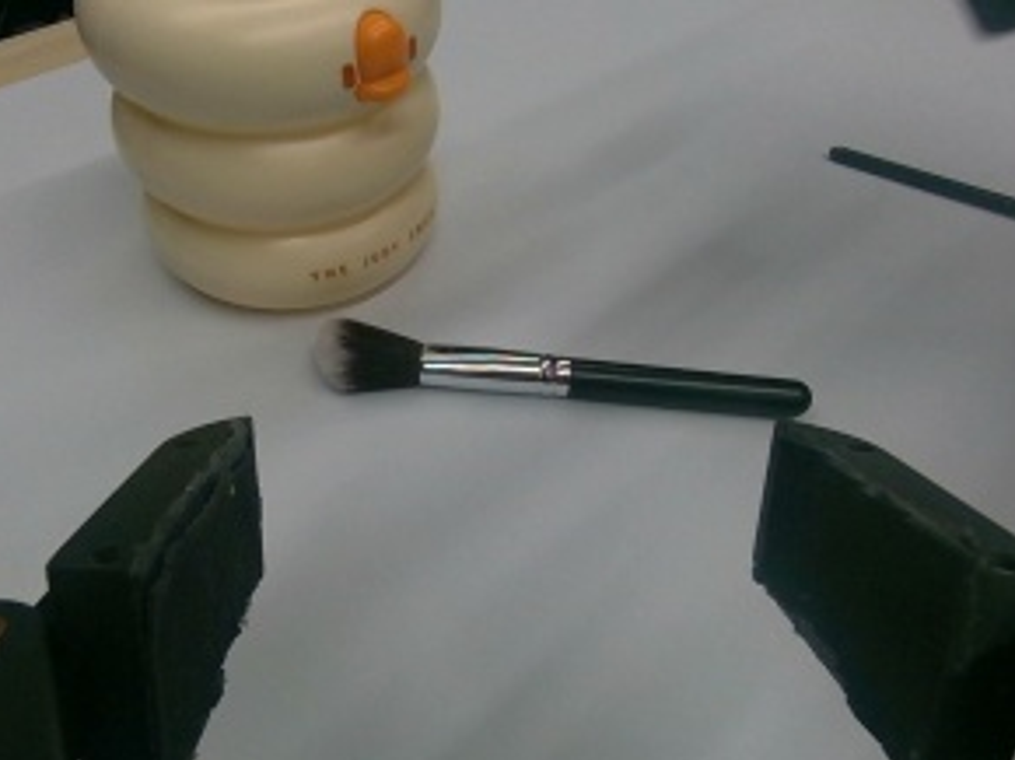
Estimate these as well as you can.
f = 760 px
I want to know how far the thin dark brush is from the camera. In centimetres, please.
Roughly 23.1 cm from the viewpoint.

Please tell me how long the thin dark brush is. In centimetres, please.
It's about 3.3 cm long.

For a two-finger grasp, how wide is the thin dark brush? In centimetres, please.
1.9 cm

